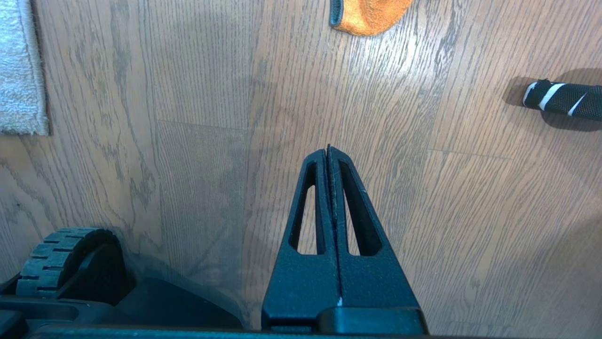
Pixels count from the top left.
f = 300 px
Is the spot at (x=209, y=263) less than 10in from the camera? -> No
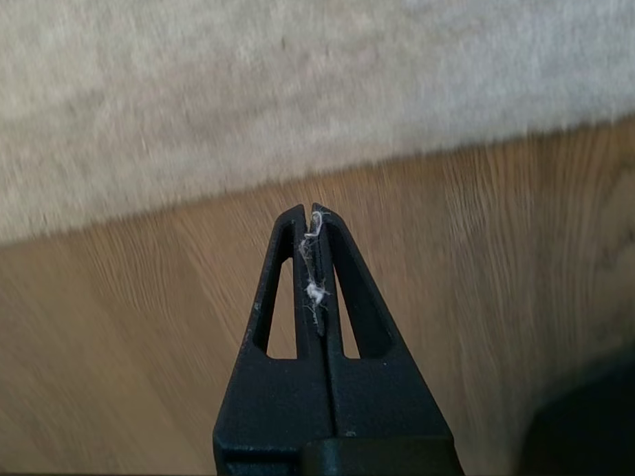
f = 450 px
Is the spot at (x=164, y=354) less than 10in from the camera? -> No
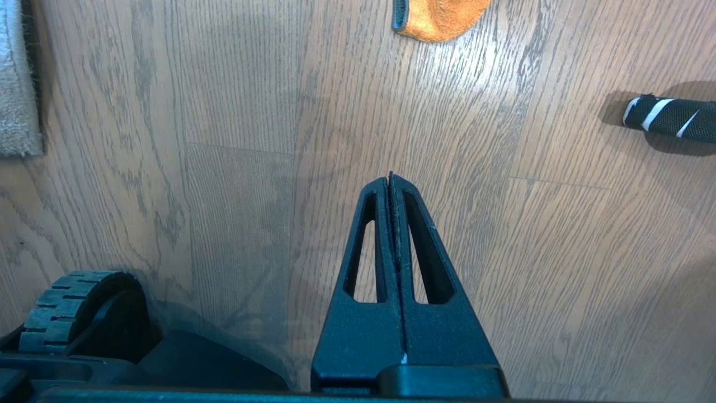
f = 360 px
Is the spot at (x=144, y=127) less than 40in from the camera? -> Yes
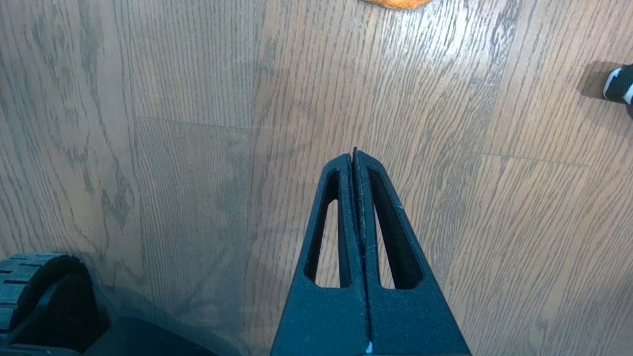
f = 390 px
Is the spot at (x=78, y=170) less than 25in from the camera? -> Yes
